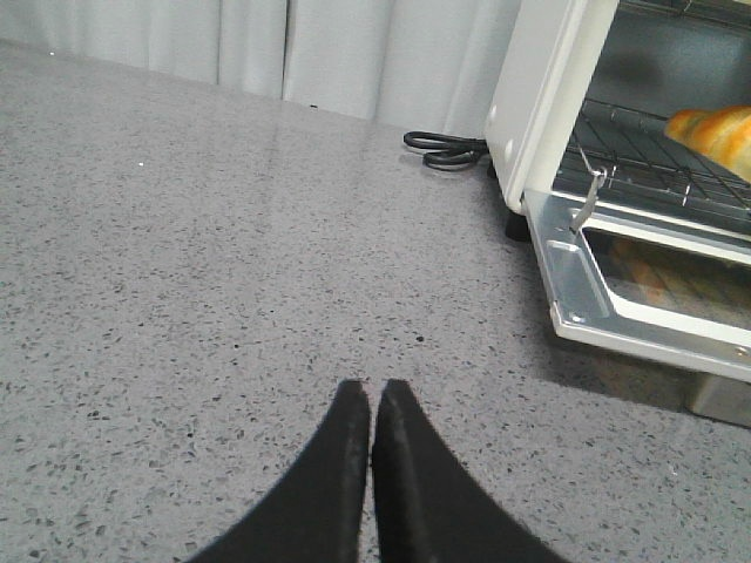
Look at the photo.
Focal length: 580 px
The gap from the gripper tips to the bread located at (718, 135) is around 36.7 cm.
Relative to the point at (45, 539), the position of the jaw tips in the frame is higher.
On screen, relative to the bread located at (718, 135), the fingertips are lower.
